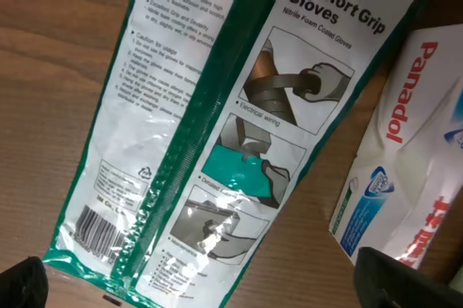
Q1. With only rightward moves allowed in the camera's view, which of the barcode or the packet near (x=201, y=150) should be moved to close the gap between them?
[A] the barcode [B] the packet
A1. A

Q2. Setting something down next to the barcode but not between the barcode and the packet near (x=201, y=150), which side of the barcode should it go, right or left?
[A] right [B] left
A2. B

